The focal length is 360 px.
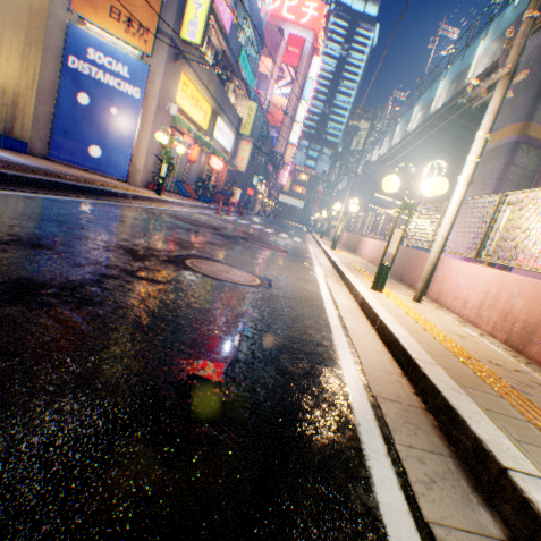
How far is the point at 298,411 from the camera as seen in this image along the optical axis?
1.94 metres

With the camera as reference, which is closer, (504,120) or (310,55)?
(504,120)

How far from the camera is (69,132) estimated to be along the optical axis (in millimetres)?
13984

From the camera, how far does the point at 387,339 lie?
367 cm

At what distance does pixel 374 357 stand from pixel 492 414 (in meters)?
1.21

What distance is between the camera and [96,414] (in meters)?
1.49

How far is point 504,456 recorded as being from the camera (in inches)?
63.1

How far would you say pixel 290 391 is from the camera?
7.02 feet

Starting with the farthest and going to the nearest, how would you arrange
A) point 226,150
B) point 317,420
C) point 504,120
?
point 226,150 > point 504,120 > point 317,420

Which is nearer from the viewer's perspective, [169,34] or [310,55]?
[169,34]

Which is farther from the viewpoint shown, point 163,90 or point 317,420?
point 163,90

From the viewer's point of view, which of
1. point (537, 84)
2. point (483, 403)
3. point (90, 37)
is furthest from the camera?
point (90, 37)

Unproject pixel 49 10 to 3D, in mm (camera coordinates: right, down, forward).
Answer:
(-6819, -8013, 13010)

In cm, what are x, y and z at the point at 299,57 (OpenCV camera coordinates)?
(501, -3277, 6009)

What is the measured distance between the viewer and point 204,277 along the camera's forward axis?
14.7 ft

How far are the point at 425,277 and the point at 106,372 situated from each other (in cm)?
614

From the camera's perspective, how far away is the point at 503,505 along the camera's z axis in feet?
4.66

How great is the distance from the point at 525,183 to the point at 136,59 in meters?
13.8

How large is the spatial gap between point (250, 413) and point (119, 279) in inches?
83.3

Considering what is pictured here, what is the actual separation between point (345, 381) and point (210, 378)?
40.3 inches

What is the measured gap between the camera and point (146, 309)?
9.35 feet

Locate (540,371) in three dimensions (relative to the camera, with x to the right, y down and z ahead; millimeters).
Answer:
(3065, 1148, 3746)

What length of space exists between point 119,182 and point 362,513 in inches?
640
